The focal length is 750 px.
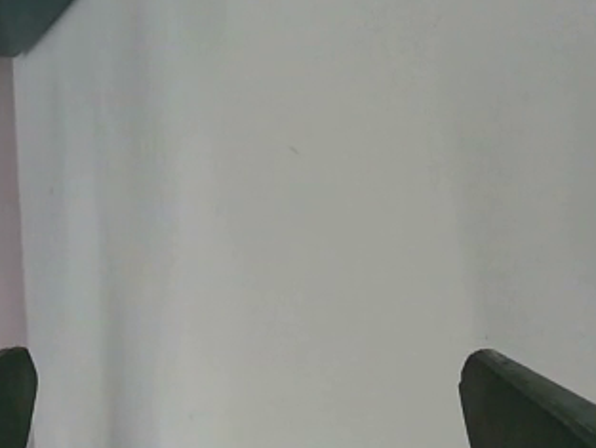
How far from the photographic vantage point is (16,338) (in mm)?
859

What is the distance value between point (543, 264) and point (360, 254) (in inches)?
4.30

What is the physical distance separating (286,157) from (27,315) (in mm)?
502

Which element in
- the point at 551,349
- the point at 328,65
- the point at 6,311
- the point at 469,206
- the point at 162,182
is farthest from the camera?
the point at 6,311

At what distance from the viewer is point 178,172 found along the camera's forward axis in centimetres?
55.6

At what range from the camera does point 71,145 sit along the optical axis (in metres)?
0.727

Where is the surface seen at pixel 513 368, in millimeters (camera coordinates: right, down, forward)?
(37, 25, 128)

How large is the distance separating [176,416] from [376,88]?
29.9 cm

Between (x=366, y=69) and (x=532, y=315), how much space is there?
0.158 metres

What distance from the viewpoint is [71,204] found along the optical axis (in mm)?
725

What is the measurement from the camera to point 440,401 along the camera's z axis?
0.352 m

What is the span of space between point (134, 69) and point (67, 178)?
167 mm

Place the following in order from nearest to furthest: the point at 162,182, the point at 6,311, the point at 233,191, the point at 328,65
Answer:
the point at 328,65, the point at 233,191, the point at 162,182, the point at 6,311

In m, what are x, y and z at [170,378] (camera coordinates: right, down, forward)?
(-0.098, 0.118, 0.559)

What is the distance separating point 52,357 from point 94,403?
0.116 meters

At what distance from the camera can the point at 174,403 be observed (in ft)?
1.814

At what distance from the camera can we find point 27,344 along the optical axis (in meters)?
0.824

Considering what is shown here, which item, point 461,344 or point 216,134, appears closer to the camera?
point 461,344

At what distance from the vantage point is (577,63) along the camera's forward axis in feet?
1.000

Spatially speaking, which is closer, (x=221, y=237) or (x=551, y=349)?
(x=551, y=349)

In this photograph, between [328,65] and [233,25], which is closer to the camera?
[328,65]

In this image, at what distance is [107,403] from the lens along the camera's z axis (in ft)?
2.130

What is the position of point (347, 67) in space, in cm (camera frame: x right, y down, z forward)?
(2.6, -8.4, 41.1)
